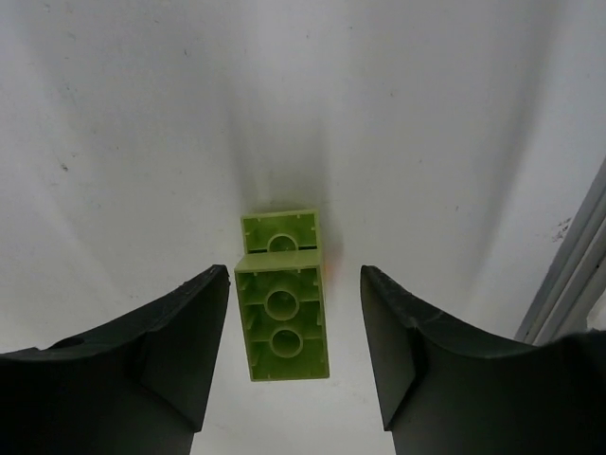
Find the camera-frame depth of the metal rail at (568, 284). 190mm
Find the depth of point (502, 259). 177mm
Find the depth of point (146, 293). 201mm
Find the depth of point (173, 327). 90mm
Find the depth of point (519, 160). 142mm
